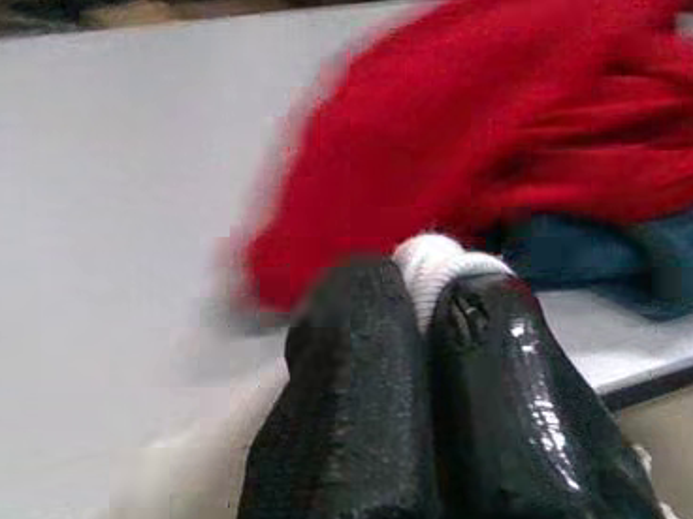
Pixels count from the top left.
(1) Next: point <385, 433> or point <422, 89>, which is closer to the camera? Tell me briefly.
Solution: point <385, 433>
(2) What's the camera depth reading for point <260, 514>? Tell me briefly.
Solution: 6.2 cm.
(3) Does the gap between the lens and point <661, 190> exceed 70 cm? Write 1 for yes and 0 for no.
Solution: 0
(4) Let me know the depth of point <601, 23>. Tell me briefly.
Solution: I'd say 38.6 cm.
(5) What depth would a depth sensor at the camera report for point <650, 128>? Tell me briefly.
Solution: Looks like 36.3 cm.
